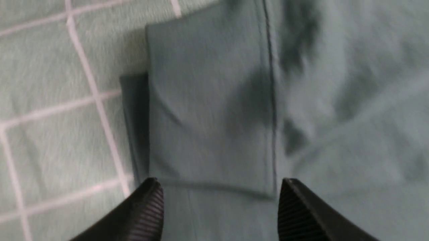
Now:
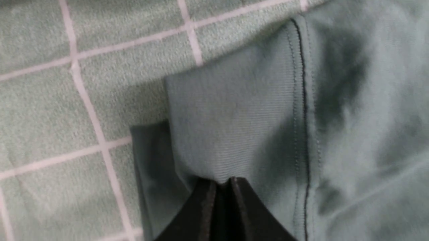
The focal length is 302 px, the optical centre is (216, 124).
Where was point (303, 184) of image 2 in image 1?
[270, 126]
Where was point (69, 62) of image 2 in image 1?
[65, 17]
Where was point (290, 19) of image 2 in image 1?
out of view
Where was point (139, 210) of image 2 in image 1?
[131, 148]
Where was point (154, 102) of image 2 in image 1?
[143, 54]
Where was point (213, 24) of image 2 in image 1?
out of view
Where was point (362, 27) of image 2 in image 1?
out of view
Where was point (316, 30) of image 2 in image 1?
out of view
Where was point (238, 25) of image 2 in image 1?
out of view
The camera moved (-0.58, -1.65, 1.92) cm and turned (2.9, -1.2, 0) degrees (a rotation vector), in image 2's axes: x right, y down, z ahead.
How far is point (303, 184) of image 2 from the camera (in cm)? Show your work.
Match in image 1: (270, 126)
Lens distortion: small
Corrected for the turn = (270, 126) rotated by (-2.9, 1.2, 0) degrees = (277, 141)
Shift in y = 141 - 184 = -43 px
Pixels from centre = 141 - 124 = 17 px
Depth = (focal length * move down - pixels from centre * move ahead) / shift = (302 * (-1.65) - 17 * 1.92) / (-43) = (-498.3 - 32.64) / (-43) = -530.94 / (-43) = 12.3 cm
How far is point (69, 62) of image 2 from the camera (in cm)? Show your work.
Match in image 1: (65, 17)
Lens distortion: small
Corrected for the turn = (65, 17) rotated by (-2.9, 1.2, 0) degrees = (75, 35)
Shift in y = 35 - 62 = -27 px
Pixels from centre = 35 - 124 = -89 px
Depth = (focal length * move down - pixels from centre * move ahead) / shift = (302 * (-1.65) - (-89) * 1.92) / (-27) = (-498.3 - (-170.88)) / (-27) = -327.42 / (-27) = 12.1 cm
